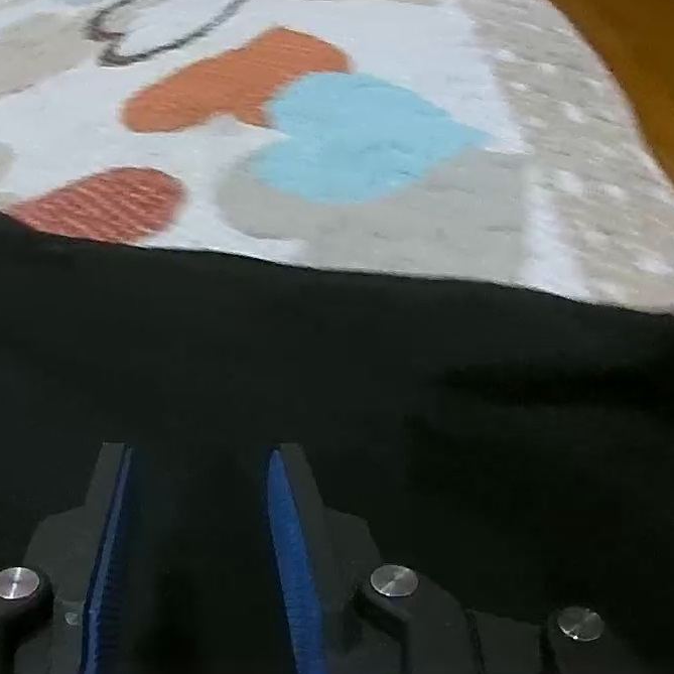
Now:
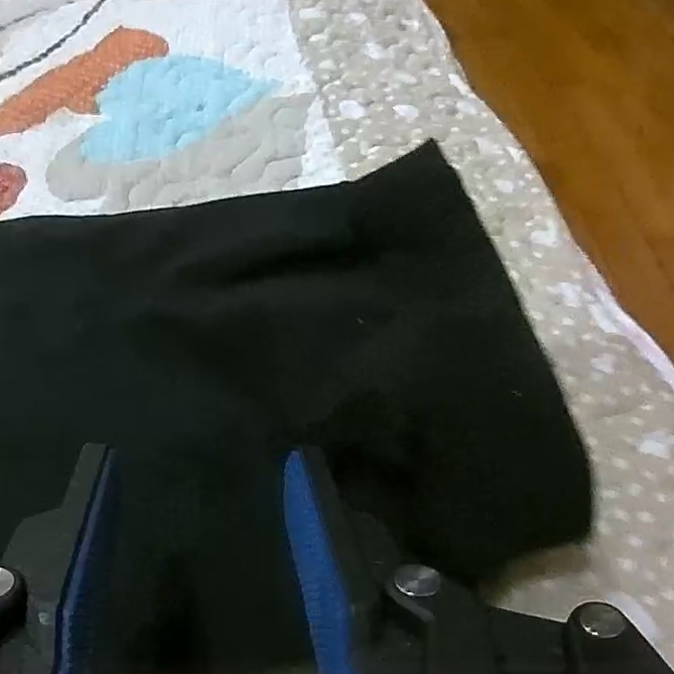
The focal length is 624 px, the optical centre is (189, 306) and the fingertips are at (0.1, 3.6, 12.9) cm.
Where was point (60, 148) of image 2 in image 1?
[229, 164]
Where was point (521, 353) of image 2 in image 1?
out of view
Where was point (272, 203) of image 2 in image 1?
[560, 308]
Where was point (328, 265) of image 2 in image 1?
[621, 399]
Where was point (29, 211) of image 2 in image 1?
[201, 241]
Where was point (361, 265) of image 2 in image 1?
[661, 408]
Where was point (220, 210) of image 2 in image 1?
[490, 301]
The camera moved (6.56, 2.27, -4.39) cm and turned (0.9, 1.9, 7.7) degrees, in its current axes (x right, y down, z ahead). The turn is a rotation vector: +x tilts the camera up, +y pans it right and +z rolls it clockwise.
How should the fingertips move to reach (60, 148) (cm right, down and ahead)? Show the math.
Match in image 1: (229, 164)
Lens distortion: small
Without the rotation = (229, 164) rotated by (-0.9, -1.9, -7.7) degrees = (190, 172)
Parallax in x = 190 - 60 = 130 px
Pixels from centre = 190 - 189 = 1 px
Depth = (focal length * move right - pixels from centre * move ahead) / parallax = (624 * 6.56 - 1 * (-4.39)) / 130 = (4093.44 - (-4.39)) / 130 = 4097.83 / 130 = 31.5 cm
Right of the camera: about -6.7 cm
Down from the camera: about -8.3 cm
Offset = (right, down, depth) - fingertips = (-6.7, -8.3, 31.5) - (0.1, 3.6, 12.9) = (-6.8, -11.9, 18.6) cm
If I closed now, would that point be between the fingertips? no
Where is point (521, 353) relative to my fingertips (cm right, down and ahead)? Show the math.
Match in image 1: out of view, so can't triangulate
Estimated depth: about 14.3 cm
Right of the camera: about 8.5 cm
Down from the camera: about 1.2 cm
Offset = (right, down, depth) - fingertips = (8.5, 1.2, 14.3) - (0.1, 3.6, 12.9) = (8.4, -2.4, 1.4) cm
If I closed now, would that point be between the fingertips? no
